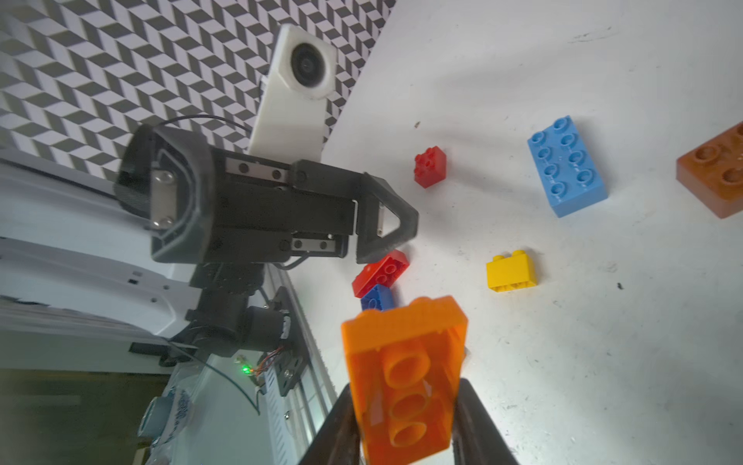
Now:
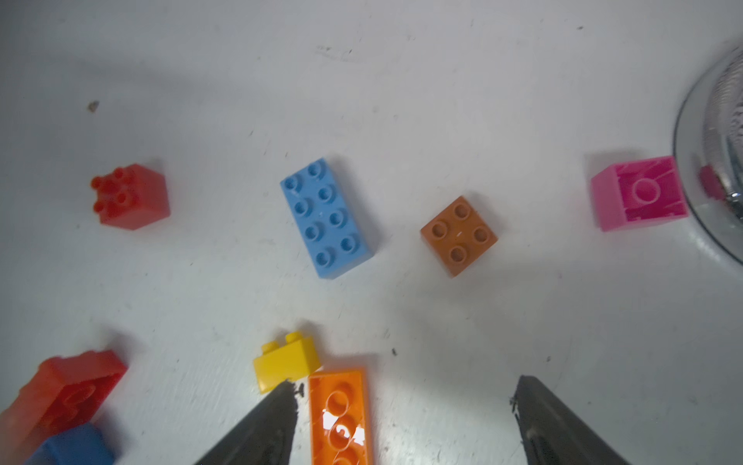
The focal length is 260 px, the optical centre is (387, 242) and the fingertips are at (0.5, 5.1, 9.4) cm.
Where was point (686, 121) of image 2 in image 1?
out of view
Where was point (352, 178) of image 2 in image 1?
[596, 134]
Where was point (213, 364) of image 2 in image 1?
[455, 270]
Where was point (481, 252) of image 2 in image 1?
out of view
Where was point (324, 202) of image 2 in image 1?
[565, 146]
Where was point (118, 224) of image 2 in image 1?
[420, 182]
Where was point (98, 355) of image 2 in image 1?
[398, 252]
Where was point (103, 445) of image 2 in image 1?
[392, 302]
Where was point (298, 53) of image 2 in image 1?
[556, 45]
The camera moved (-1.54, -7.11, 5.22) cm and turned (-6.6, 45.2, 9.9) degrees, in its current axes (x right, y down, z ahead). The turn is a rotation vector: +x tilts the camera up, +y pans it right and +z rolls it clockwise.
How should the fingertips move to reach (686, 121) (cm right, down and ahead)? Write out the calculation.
Same point in image 1: out of view, so can't triangulate
Depth ≈ 15.4 cm
Right of the camera ≈ 17.7 cm
Down from the camera ≈ -6.8 cm
Offset = (right, down, depth) - fingertips = (17.7, -6.8, 15.4) - (0.5, 5.1, 9.4) = (17.2, -11.9, 6.0) cm
Is that point where the fingertips would close? no
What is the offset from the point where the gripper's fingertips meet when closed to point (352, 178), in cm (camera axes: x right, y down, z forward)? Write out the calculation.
Same point in image 1: (596, 134)
Lens distortion: small
With the camera's turn undone = (596, 134) rotated by (6.6, -45.2, -9.9) degrees = (342, 110)
Shift in y = 110 - 178 = -68 px
Pixels from centre = 110 - 242 = -132 px
Depth = (focal length · move down - pixels from centre · move ahead) / shift = (260 · (-7.11) - (-132) · 5.22) / (-68) = (-1848.6 - (-689.04)) / (-68) = -1159.56 / (-68) = 17.1 cm
Right of the camera ≈ -2.3 cm
Down from the camera ≈ -3.9 cm
Offset = (right, down, depth) - fingertips = (-2.3, -3.9, 17.1) - (0.5, 5.1, 9.4) = (-2.8, -9.0, 7.7) cm
Is that point where the fingertips would close? no
